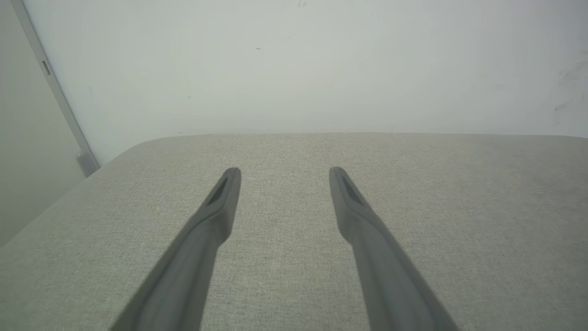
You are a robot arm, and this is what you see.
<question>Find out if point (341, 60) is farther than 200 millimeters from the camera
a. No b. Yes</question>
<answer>b. Yes</answer>
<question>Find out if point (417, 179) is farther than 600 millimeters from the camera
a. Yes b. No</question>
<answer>b. No</answer>
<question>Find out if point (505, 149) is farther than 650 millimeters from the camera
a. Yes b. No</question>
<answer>b. No</answer>
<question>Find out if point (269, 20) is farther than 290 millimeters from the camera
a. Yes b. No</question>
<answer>a. Yes</answer>
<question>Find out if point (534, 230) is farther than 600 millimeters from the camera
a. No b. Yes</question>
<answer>a. No</answer>
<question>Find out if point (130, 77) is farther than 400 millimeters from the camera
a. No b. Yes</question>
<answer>b. Yes</answer>
